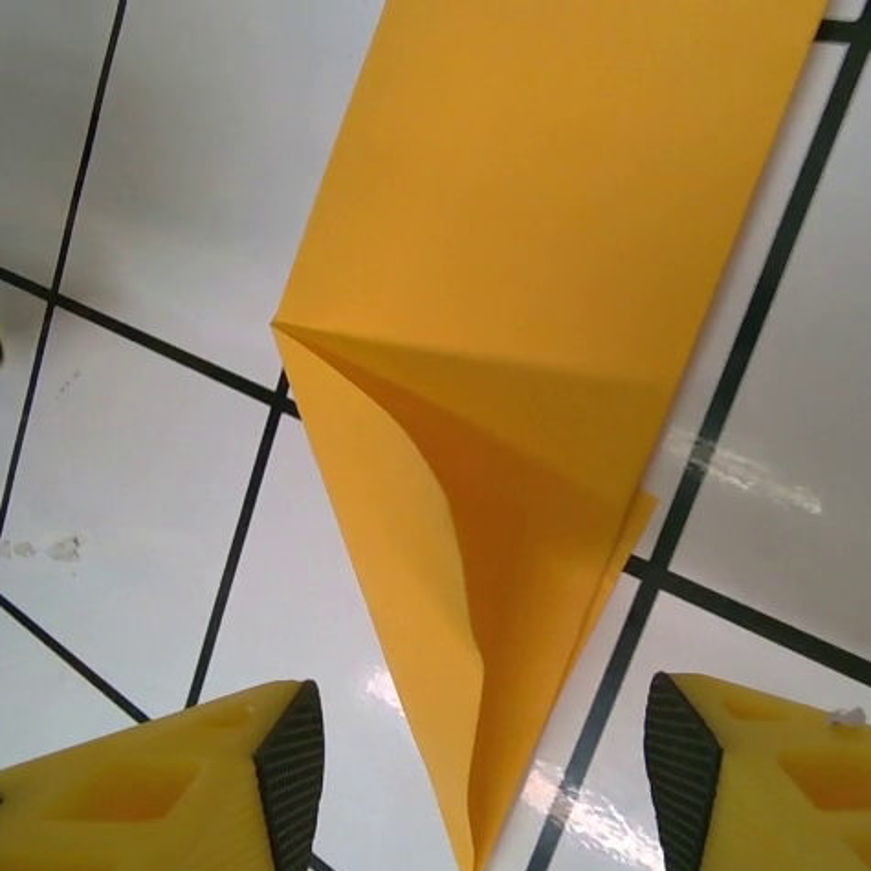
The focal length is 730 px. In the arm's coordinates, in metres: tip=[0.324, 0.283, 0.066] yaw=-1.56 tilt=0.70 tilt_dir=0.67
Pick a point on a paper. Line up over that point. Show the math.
Paper: at (532, 200)
Going straight down, the gripper lands at: (611, 640)
Gap right in the picture ~ -0.011 m
Gap up in the picture ~ 0.088 m
Picture right, in the arm's axes = (cos(yaw), sin(yaw)) = (cos(-1.56), sin(-1.56)) = (0.011, -1.000)
Picture up, in the arm's axes = (-sin(yaw), cos(yaw)) = (1.000, 0.011)
Move = gap right * picture right + gap up * picture up = -0.011 * (0.011, -1.000) + 0.088 * (1.000, 0.011) = (0.088, 0.012) m
New position = tip + move = (0.324, 0.283) + (0.088, 0.012) = (0.412, 0.295) m
Length of the move = sqrt(0.088**2 + 0.012**2) = 0.089 m
Lined up to begin with (within 0.02 m)? 0.089 >= 0.02, so no
